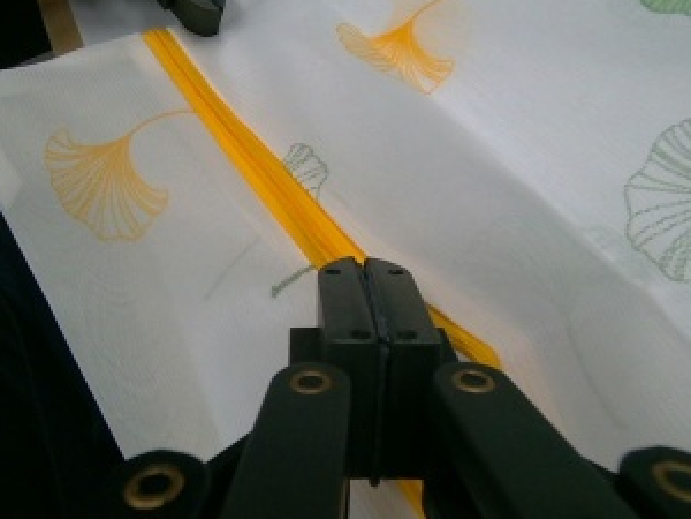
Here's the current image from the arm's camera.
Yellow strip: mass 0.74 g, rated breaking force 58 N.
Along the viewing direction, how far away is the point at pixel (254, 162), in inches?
6.8 in
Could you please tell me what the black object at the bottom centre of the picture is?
A black robotic gripper.
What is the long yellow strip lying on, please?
The yellow strip is lying on a white cloth printed with leaves.
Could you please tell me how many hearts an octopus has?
An octopus has three hearts.
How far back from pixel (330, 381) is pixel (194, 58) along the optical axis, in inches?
5.5 in
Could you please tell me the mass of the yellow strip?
The mass of the yellow strip is 0.74 g.
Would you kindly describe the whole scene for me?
A black gripper reaches in from the bottom of the view, with its closed jaws over a long, folded-looking yellow strip. The strip runs diagonally across a white cloth decorated with yellow and green fan-shaped leaves. Dark areas are visible along the left side, and part of a dark object shows at the top.
